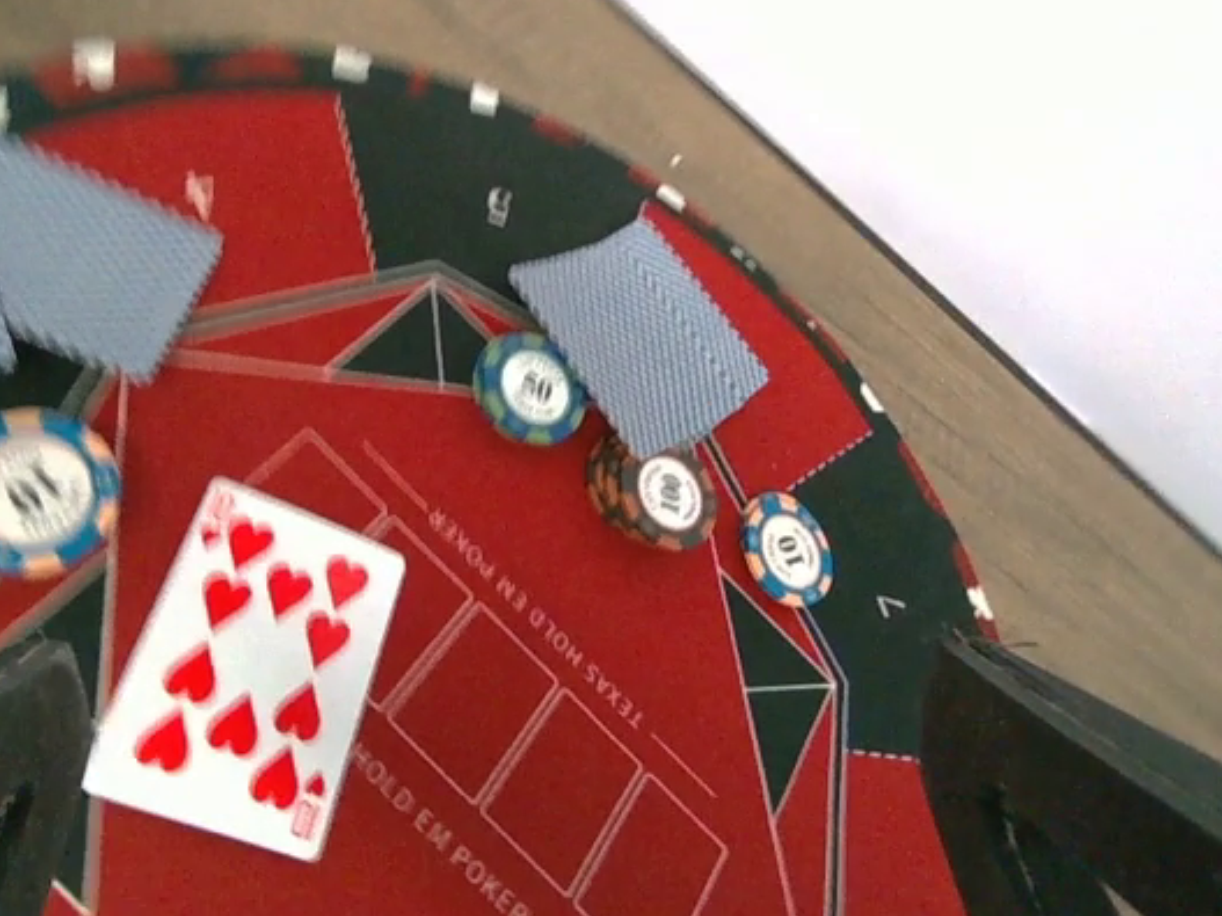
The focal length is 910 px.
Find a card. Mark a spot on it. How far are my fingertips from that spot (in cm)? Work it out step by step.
Where the fingertips would meet: at (499, 695), depth ~ 9.5 cm
Card: at (228, 727), depth ~ 23.2 cm
Forward = object depth - fingertip depth = 23.2 - 9.5 = 13.7 cm
Right of the fingertips ~ -6.8 cm
Down from the fingertips ~ 5.8 cm
Straight-line distance = sqrt(forward**2 + right**2 + down**2) = sqrt(13.7**2 + (-6.8)**2 + 5.8**2) = 16.4 cm
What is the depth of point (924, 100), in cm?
42.8
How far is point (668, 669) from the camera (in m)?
0.298
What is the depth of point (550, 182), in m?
0.374
